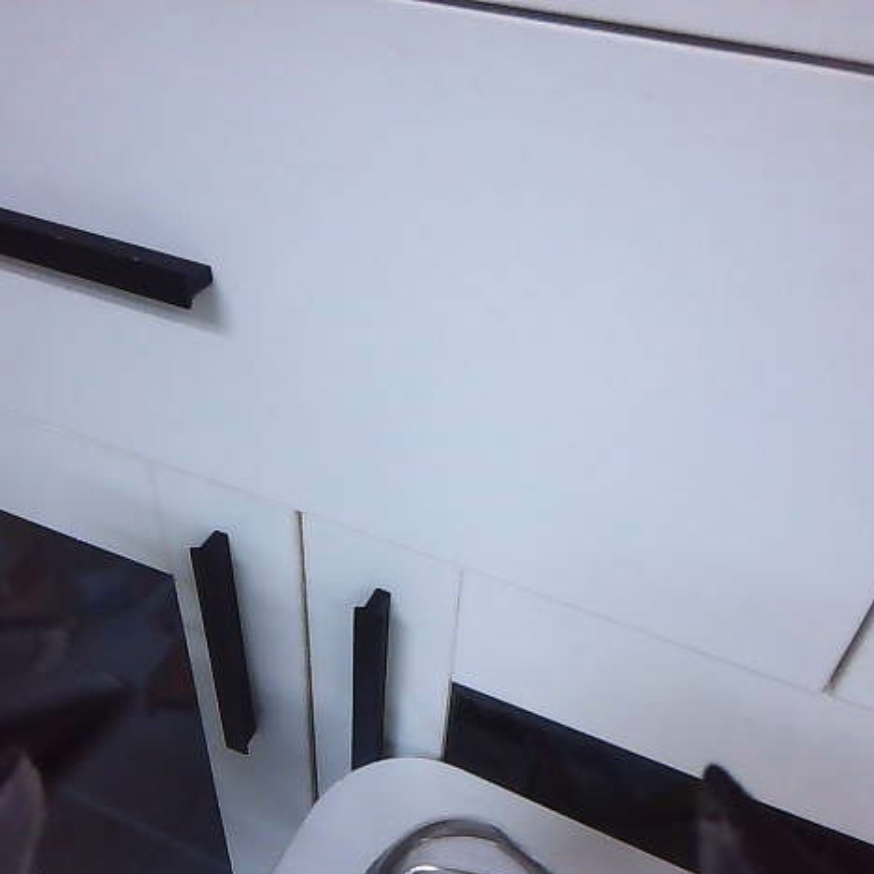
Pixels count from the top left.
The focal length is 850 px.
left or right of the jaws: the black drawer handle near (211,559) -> Left, as far as I can tell.
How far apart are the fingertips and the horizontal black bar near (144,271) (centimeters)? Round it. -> 21 cm in a straight line.
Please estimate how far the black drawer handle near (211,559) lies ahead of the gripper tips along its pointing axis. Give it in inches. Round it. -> Something like 8 in.
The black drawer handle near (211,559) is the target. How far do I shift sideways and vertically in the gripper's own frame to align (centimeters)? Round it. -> It's 9 cm left and 14 cm down.
